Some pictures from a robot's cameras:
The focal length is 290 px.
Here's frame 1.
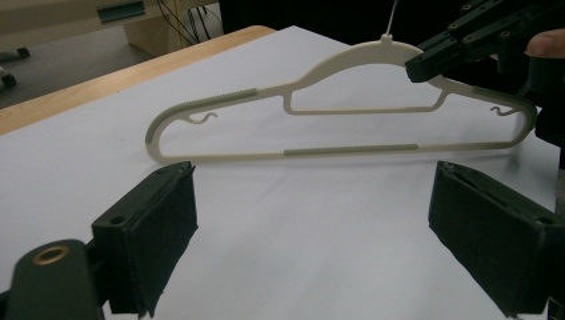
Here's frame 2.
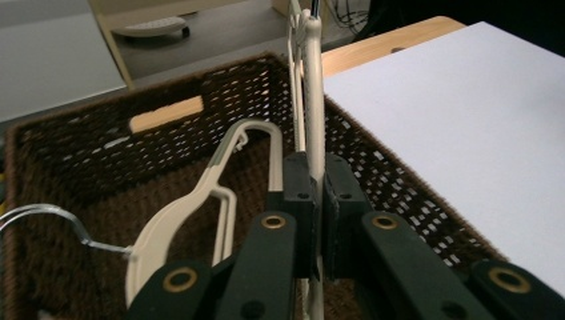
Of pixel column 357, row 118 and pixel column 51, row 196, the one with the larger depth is pixel column 357, row 118.
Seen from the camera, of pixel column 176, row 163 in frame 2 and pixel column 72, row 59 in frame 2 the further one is pixel column 72, row 59 in frame 2.
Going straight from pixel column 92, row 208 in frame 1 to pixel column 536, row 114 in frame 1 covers 0.446 m.
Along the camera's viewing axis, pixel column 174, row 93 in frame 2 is 0.300 m out.
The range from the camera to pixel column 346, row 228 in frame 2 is 0.078 m.
